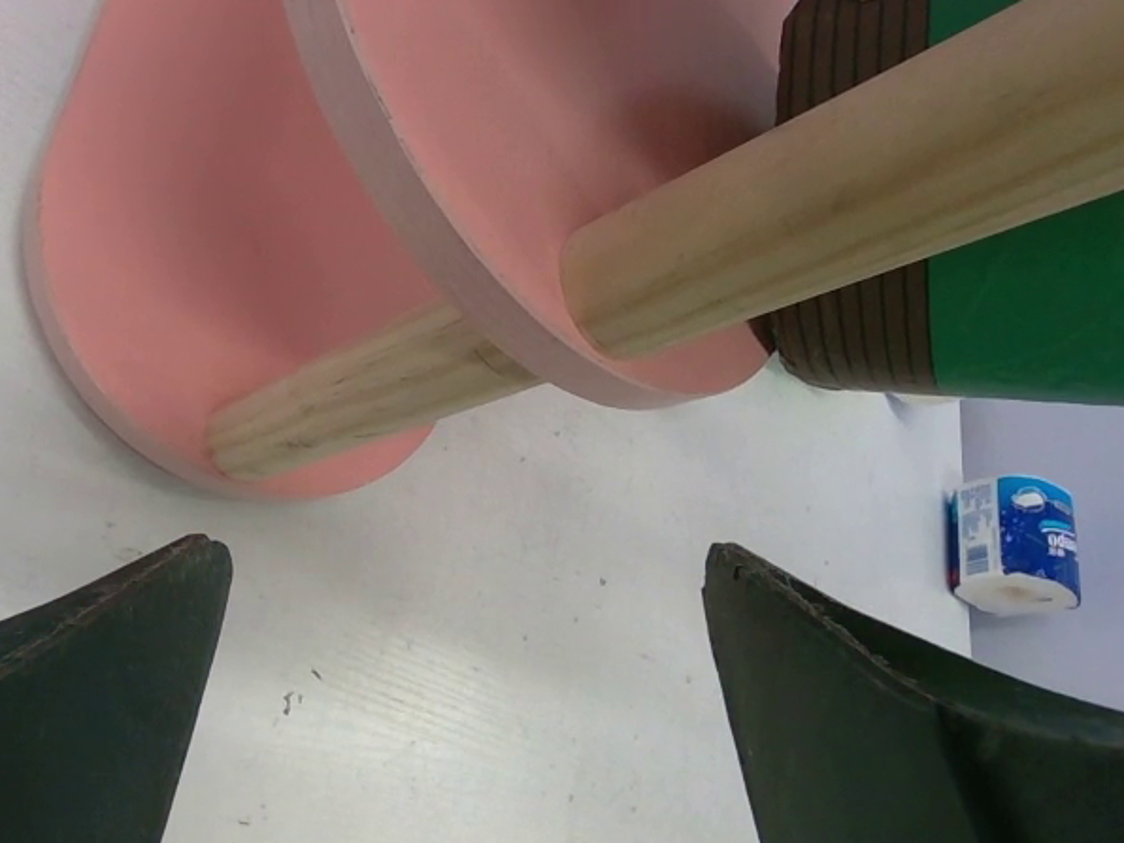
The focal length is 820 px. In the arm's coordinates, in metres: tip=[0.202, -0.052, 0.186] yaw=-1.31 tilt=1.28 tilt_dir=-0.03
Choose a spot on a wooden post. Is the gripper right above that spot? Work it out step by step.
Wooden post: at (1085, 95)
Where the gripper would land: (111, 616)
Offset right in the image ~ 0.020 m
Offset up in the image ~ 0.051 m
Image right, in the arm's axes = (cos(yaw), sin(yaw)) = (cos(-1.31), sin(-1.31)) = (0.258, -0.966)
Image up, in the arm's axes = (-sin(yaw), cos(yaw)) = (0.966, 0.258)
Move = offset right * image right + offset up * image up = 0.020 * (0.258, -0.966) + 0.051 * (0.966, 0.258) = (0.054, -0.006) m
Goal = tip + move = (0.202, -0.052) + (0.054, -0.006) = (0.256, -0.058) m
Distance to move = sqrt(0.054**2 + (-0.006)**2) = 0.054 m
Lined up (within 0.02 m)? 0.054 >= 0.02, so no
